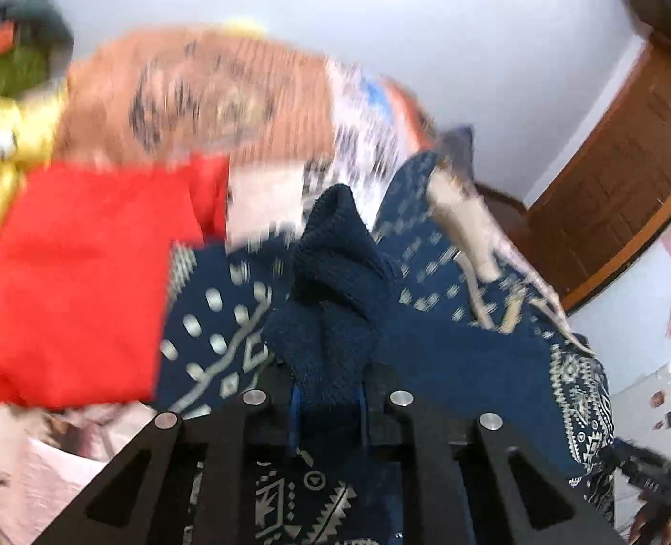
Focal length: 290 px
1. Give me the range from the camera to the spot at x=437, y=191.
14.7 inches.
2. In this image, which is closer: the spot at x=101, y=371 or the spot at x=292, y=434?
The spot at x=292, y=434.
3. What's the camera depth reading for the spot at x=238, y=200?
11.9 inches.
